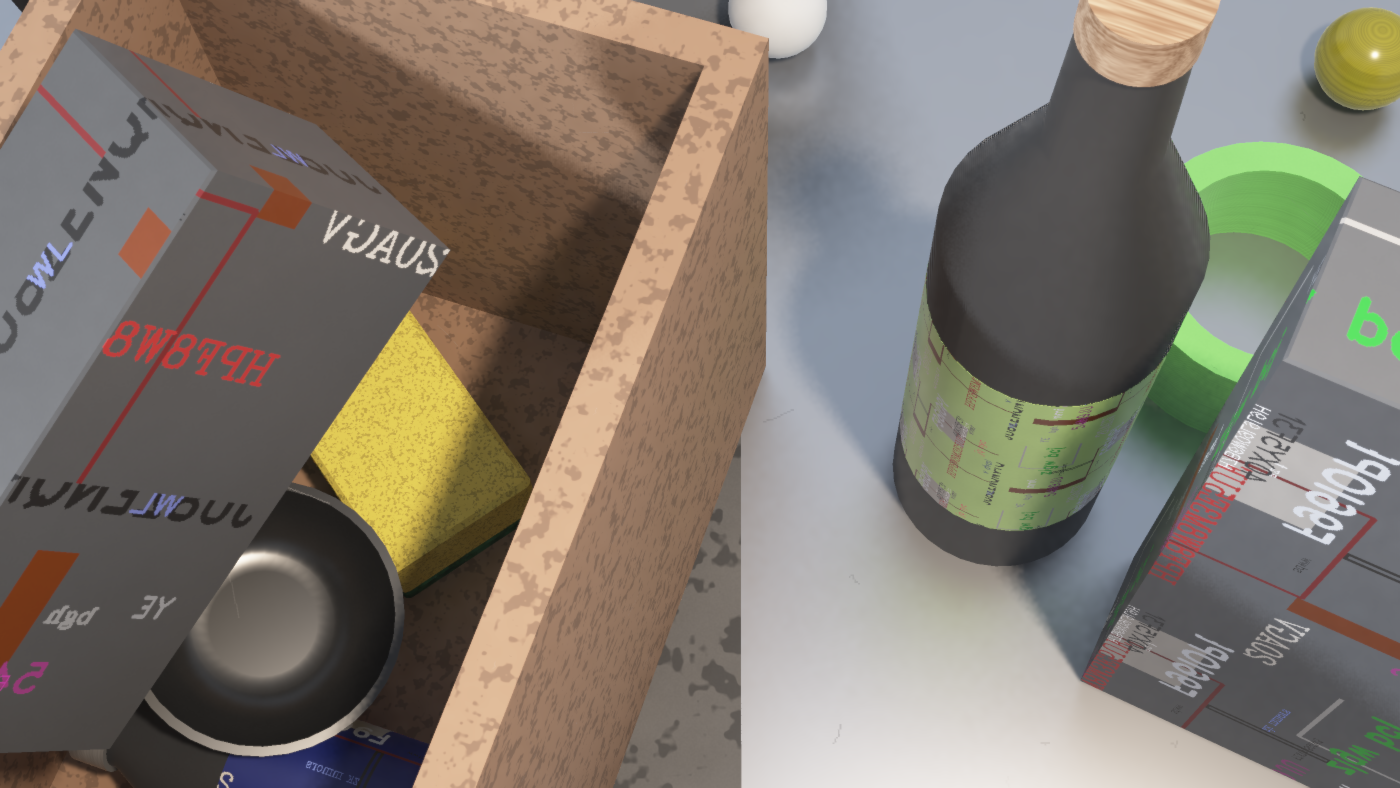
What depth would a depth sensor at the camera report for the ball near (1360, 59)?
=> About 28.2 inches from the camera.
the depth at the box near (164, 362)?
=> Roughly 16.6 inches from the viewpoint.
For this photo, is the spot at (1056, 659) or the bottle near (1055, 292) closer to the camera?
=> Closer: the bottle near (1055, 292)
